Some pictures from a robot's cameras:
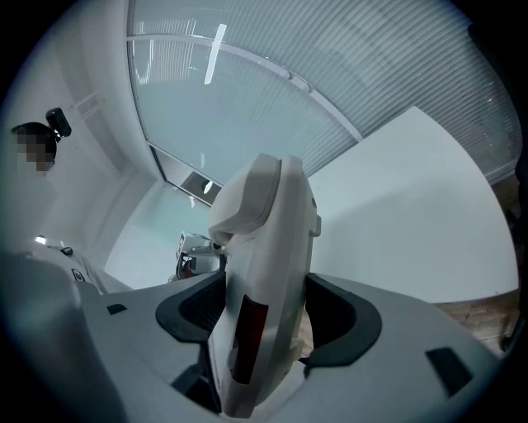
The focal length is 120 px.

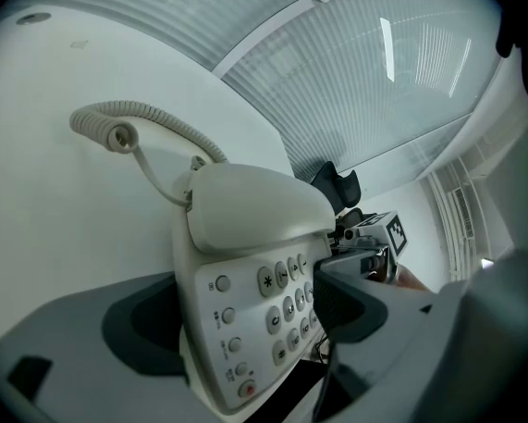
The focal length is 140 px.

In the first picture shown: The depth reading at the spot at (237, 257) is 10.7cm.
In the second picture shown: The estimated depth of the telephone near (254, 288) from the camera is 9.6cm.
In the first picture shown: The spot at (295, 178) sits 9.1cm from the camera.
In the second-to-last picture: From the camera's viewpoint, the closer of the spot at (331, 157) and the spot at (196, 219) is the spot at (331, 157).
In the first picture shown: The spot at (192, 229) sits 173.0cm from the camera.
